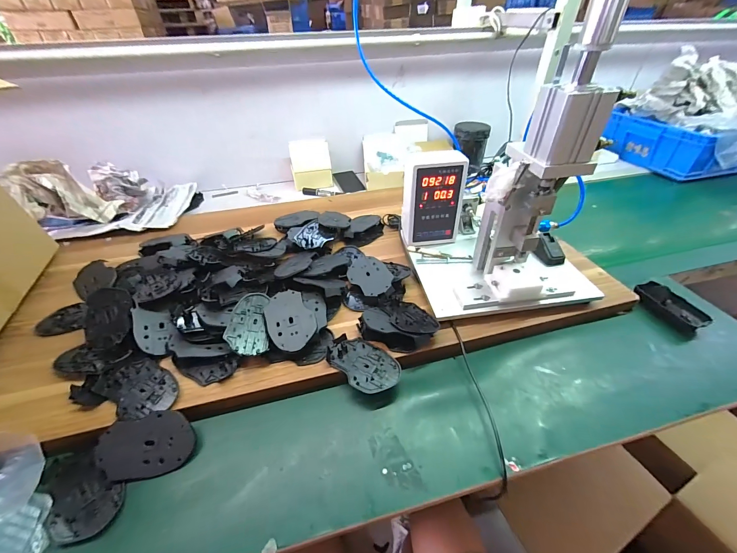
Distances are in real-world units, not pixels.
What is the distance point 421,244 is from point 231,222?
0.53m

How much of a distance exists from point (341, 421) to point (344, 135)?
0.91 meters

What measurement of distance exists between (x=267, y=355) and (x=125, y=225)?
1.914ft

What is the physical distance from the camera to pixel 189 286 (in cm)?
54.2

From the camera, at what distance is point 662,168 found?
3.324 ft

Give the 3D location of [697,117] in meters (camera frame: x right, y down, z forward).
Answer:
(1.014, -0.489, 0.956)

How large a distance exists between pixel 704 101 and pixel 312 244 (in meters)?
1.26

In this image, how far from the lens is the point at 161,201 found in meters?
0.88

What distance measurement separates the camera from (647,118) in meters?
1.05

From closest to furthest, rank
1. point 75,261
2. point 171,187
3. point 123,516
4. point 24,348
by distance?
point 123,516
point 24,348
point 75,261
point 171,187

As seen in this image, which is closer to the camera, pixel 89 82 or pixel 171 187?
pixel 89 82

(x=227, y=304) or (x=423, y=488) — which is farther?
(x=227, y=304)

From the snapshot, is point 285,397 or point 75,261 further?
point 75,261

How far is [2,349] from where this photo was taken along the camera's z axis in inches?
20.06

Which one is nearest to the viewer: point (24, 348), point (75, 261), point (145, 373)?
point (145, 373)

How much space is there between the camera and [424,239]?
65.4 cm

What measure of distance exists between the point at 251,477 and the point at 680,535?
2.991ft

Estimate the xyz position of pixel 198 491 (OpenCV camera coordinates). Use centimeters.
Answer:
(-20.5, 25.9, 37.4)

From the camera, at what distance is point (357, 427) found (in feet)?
1.40

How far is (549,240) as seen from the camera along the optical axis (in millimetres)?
605

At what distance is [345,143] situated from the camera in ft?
3.48

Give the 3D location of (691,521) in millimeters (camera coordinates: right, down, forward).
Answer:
(675, 512, 649)

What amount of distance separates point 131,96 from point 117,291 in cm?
62.4
